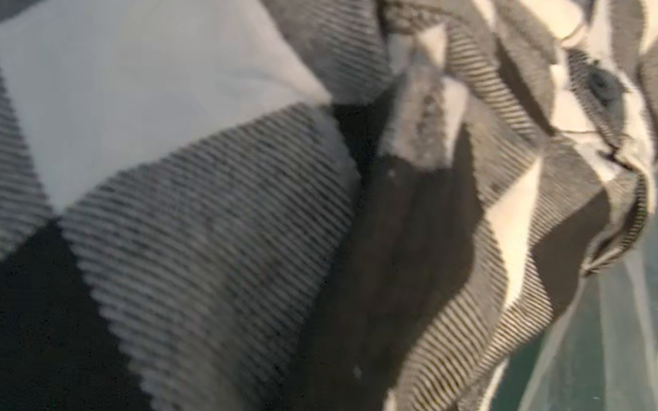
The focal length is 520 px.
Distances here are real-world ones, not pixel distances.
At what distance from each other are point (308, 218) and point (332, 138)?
0.037 ft

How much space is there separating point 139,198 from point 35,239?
0.015m

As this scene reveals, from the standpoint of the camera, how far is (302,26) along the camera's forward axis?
0.254ft

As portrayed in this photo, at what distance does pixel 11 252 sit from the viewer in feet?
0.228

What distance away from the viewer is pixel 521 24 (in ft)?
0.376

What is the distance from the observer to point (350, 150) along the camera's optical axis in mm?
76

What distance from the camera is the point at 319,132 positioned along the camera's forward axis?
7.4 cm

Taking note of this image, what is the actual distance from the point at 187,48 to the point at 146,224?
0.024 m

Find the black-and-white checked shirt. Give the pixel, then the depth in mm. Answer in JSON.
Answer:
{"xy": [79, 73], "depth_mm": 74}

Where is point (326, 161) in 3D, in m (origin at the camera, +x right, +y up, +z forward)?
(0.000, 0.006, 0.073)

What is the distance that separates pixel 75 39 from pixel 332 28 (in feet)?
0.126

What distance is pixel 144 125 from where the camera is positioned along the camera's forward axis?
0.234ft

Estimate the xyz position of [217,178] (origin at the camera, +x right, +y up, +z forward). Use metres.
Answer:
(-0.015, 0.004, 0.070)

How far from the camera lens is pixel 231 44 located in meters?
0.074

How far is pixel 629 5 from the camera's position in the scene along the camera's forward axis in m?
0.162
